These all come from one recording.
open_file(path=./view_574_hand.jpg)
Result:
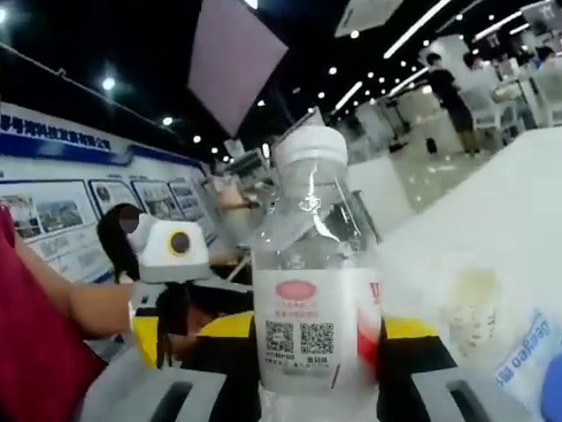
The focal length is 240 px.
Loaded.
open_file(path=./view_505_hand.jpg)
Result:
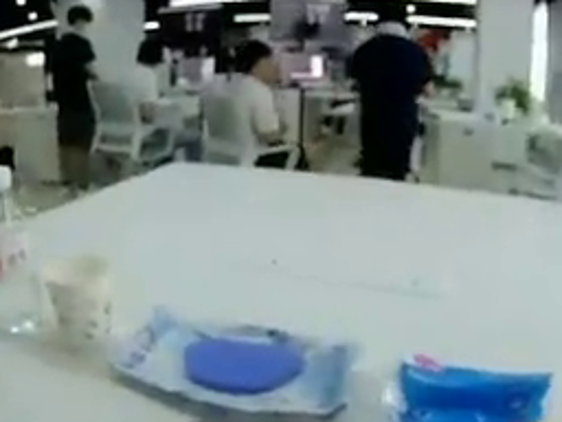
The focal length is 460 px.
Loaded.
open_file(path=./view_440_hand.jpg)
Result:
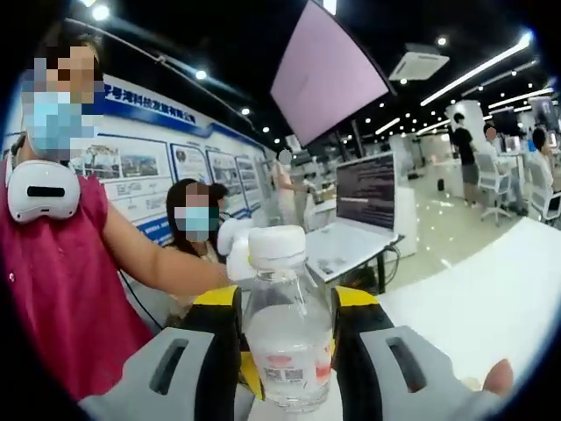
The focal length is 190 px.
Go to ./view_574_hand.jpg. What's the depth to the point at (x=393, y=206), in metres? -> 1.91 m.
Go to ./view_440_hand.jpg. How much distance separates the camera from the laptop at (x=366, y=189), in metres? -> 0.57 m.
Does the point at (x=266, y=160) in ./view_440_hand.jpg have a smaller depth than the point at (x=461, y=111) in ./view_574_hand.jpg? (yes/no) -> No.
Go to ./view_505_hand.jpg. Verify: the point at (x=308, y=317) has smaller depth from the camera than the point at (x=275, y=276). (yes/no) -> Yes.
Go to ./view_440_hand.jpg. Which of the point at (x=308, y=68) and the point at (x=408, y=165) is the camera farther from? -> The point at (x=408, y=165).
